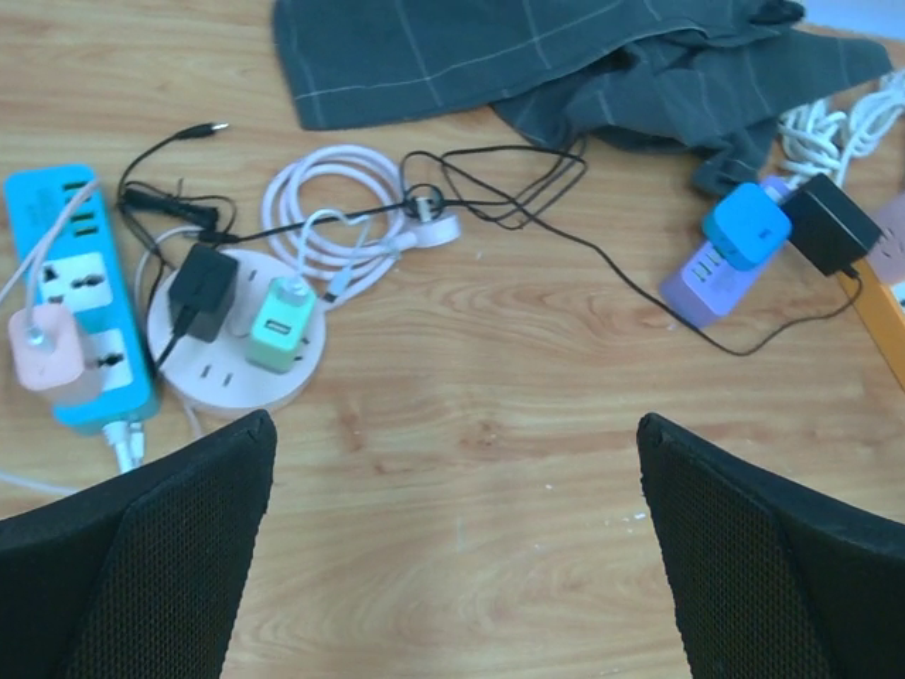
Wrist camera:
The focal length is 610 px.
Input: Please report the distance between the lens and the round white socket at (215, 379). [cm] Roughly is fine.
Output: 35 cm.
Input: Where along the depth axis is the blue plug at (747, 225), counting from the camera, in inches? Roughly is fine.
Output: 19 in.
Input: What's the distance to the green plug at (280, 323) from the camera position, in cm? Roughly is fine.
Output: 32 cm.
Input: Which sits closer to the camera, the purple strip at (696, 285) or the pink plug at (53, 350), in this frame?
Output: The pink plug.
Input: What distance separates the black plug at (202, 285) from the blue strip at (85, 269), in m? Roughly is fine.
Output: 0.09 m.
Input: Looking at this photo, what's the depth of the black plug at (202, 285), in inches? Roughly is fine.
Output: 12 in.
